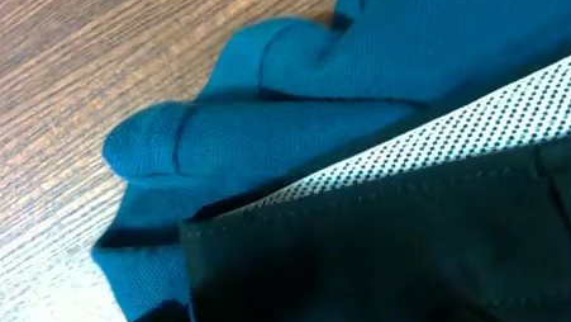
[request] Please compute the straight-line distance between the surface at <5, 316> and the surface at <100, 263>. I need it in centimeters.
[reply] Somewhere around 6.1 centimeters.
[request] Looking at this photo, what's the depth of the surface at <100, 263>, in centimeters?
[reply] Around 12.3 centimeters.
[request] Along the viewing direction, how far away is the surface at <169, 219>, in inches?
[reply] Maybe 4.6 inches.
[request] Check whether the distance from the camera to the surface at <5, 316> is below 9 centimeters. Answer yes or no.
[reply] No.
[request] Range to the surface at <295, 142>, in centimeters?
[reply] Approximately 10.0 centimeters.
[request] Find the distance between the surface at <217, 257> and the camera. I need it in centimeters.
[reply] Approximately 10.4 centimeters.
